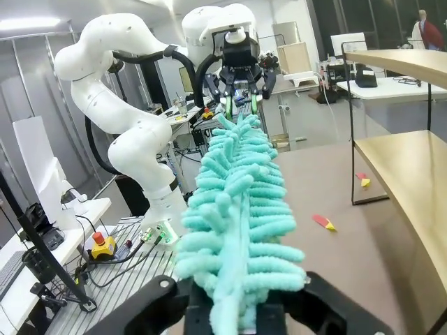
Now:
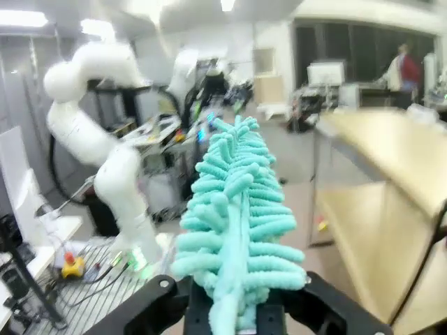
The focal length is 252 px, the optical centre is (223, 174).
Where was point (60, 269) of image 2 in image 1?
[90, 250]
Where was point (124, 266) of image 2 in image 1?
[156, 240]
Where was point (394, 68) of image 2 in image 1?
[417, 32]
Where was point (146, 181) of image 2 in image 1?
[179, 161]
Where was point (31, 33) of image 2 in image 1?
[46, 32]
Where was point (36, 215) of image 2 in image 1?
[63, 199]
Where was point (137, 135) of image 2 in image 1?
[166, 116]
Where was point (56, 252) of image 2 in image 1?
[86, 234]
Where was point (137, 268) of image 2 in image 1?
[170, 241]
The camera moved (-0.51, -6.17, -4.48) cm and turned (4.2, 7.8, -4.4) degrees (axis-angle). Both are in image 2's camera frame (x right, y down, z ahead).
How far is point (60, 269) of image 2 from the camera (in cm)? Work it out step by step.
Same point in image 1: (90, 250)
Lens distortion: too large to triangulate
Depth by eye ≈ 77.5 cm
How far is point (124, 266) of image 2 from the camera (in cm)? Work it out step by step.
Same point in image 1: (156, 240)
Lens distortion: too large to triangulate
Depth by eye ≈ 77.8 cm
